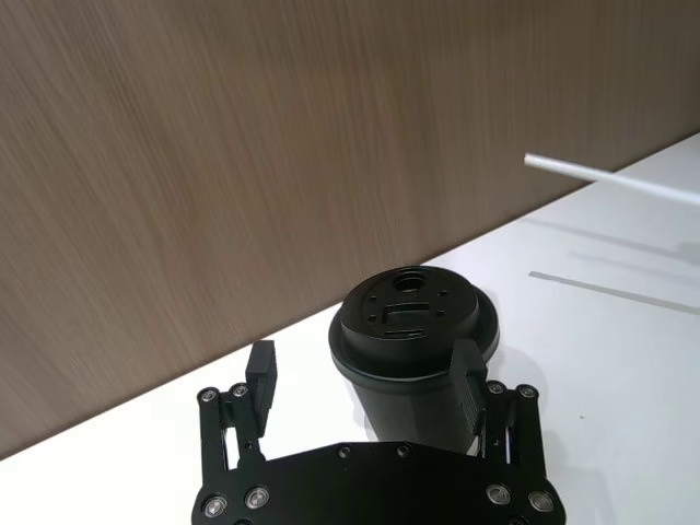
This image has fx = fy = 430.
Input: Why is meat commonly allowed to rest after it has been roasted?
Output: Resting allows the meat to retain more of its juices when it is carved.
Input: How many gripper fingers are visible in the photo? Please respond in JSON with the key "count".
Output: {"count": 2}
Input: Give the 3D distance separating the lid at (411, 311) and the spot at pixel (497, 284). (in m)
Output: Taking depth into account, the lid at (411, 311) and the spot at pixel (497, 284) are 0.206 m apart.
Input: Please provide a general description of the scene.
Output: A black gripper with open jaws is positioned at a dark, lidded cup standing on a white surface. A brown panel with a wood-grain pattern rises behind it. On the right, a thin white rod extends into view above a narrow grey strip on the surface.
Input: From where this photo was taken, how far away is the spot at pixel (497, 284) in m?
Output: The distance from the camera to the spot at pixel (497, 284) comes out to 0.393 m.
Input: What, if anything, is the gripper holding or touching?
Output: The gripper's jaws are open around a dark cup, but it is not clear whether they are touching it.
